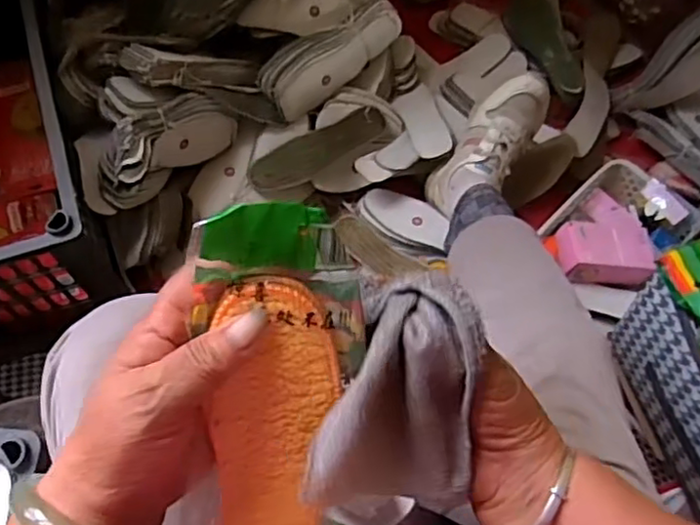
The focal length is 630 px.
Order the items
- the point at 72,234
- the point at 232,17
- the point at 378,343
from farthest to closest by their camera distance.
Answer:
the point at 232,17, the point at 72,234, the point at 378,343

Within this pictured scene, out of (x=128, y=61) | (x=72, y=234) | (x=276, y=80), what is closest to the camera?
(x=72, y=234)

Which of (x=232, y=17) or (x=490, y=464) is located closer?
(x=490, y=464)

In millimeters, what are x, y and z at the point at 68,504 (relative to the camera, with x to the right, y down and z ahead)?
(-122, 105, 271)

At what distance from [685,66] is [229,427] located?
991mm

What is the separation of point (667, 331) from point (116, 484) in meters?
0.552

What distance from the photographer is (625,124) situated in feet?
3.564

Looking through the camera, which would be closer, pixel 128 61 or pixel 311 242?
pixel 311 242

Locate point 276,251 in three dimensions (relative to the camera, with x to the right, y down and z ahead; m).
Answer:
(-0.032, -0.005, 0.272)

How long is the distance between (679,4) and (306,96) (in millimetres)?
663

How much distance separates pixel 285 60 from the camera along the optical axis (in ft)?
3.072

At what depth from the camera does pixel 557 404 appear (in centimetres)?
51.6

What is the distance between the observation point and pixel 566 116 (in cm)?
104.9

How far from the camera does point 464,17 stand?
1147 millimetres

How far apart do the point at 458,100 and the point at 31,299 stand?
70.0 centimetres

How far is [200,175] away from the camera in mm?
929

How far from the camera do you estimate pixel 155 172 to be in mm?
894

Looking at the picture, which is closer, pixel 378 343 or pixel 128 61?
pixel 378 343

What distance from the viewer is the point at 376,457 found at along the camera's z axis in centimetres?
29.7

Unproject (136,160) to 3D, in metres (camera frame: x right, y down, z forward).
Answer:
(-0.262, -0.125, 0.768)

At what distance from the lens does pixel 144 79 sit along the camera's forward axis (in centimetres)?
83.0

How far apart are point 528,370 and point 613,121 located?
0.705 meters

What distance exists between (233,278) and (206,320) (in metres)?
0.024
